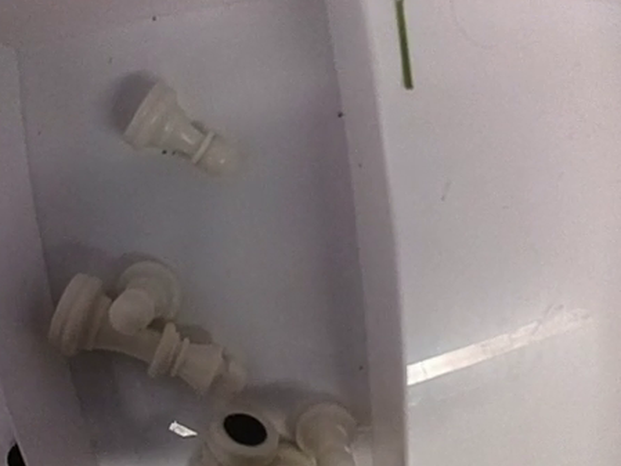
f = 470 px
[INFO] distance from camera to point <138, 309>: 3.6 inches.
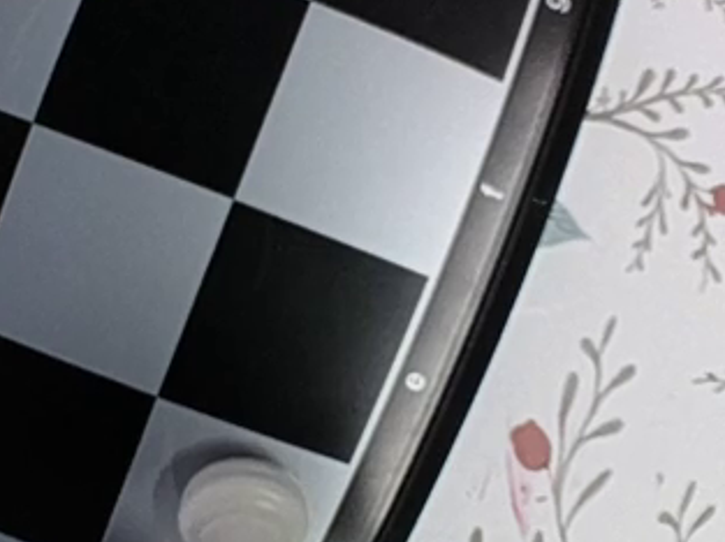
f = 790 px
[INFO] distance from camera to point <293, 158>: 4.5 inches.
